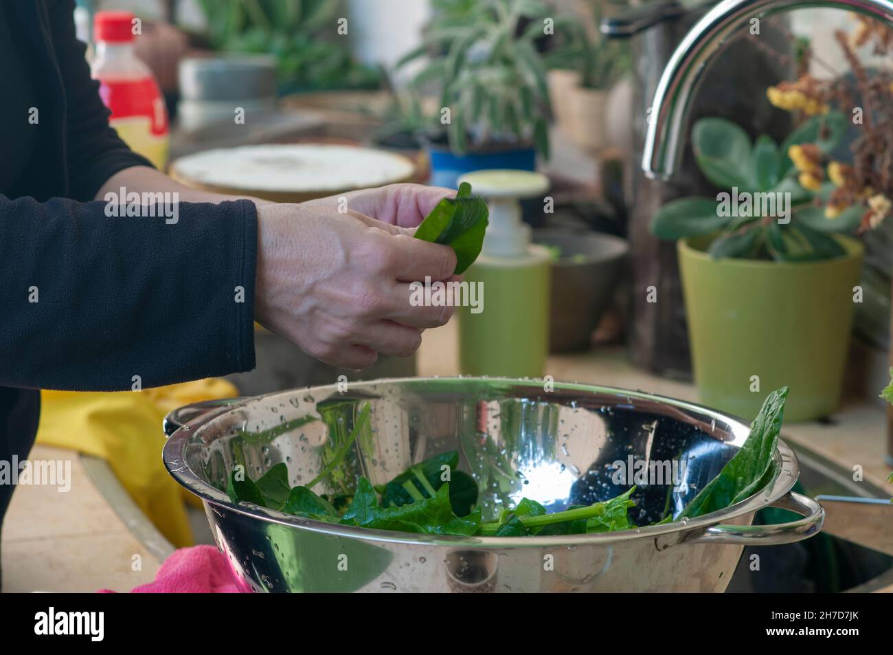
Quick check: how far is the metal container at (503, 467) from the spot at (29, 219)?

28 cm or so.

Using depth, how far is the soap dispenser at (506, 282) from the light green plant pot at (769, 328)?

Roughly 23 cm.

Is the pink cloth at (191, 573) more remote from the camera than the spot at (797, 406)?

nope

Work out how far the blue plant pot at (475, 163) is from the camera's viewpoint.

The depth is 157 cm.

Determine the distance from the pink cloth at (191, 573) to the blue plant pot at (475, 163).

They're about 76 cm apart.

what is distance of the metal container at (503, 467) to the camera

The metal container at (503, 467) sits about 87 cm away.

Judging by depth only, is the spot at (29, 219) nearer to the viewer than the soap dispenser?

yep

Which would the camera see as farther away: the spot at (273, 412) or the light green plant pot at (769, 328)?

Probably the light green plant pot at (769, 328).

